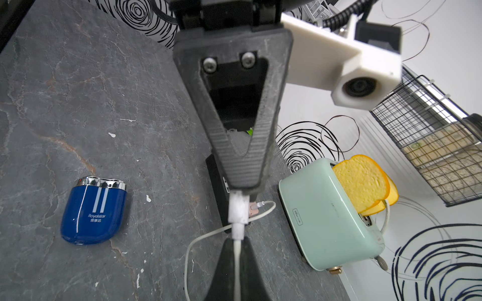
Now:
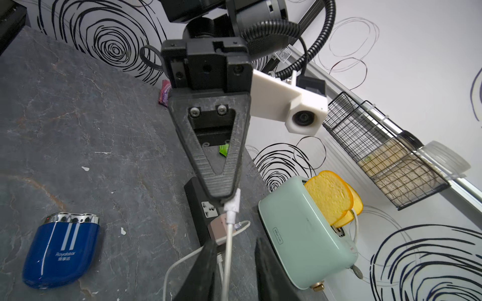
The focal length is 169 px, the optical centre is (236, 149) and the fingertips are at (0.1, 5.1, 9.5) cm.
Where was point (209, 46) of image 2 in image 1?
out of view
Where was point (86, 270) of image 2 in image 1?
[116, 232]
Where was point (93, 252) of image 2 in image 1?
[121, 216]
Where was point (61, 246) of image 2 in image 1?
[93, 208]
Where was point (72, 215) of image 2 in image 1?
[101, 179]
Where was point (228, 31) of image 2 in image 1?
out of view
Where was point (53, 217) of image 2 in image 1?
[85, 180]
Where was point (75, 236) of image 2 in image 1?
[104, 200]
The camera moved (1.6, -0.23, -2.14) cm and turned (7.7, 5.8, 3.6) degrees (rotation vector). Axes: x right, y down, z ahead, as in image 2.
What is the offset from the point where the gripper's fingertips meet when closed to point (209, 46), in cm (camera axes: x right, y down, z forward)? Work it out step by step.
In image 1: out of view, so can't triangulate
Estimated depth ~ 12.3 cm
Right of the camera ~ -2.0 cm
Down from the camera ~ -7.0 cm
From the fingertips = (right, down, depth) - fingertips = (-2.0, -7.0, 12.3) - (0.1, 5.1, 9.5) = (-2.1, -12.1, 2.8) cm
If I closed now, would that point be between the fingertips? no
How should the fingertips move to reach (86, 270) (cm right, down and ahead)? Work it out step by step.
In image 1: (116, 232)
Lens distortion: small, but non-square pixels can throw off triangulation
Estimated depth ~ 19.4 cm
Right of the camera ~ -17.3 cm
Down from the camera ~ 13.0 cm
From the fingertips = (right, down, depth) - fingertips = (-17.3, 13.0, 19.4) - (0.1, 5.1, 9.5) = (-17.4, 7.9, 9.9) cm
If I closed now, would that point be between the fingertips? no
